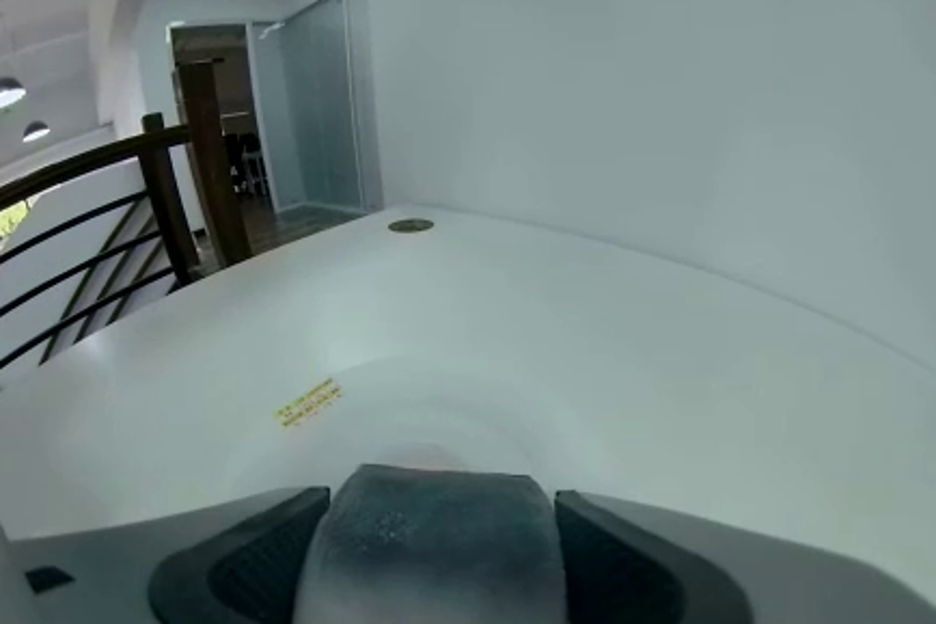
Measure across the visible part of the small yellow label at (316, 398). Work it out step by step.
True size ≈ 3.9 cm
Opposite edges: (281, 422), (339, 384)
Apparent size = sqrt((339 - 281)^2 + (422 - 384)^2) = 69 px
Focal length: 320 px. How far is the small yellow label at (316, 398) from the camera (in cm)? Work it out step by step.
Distance = focal length * true size / apparent size = 320 * 3.9 / 69 = 18.1 cm
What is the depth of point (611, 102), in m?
0.301
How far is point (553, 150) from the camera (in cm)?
37.1
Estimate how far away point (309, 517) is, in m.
0.079
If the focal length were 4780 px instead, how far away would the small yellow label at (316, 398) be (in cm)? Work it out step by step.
Distance = focal length * true size / apparent size = 4780 * 3.9 / 69 = 270.2 cm
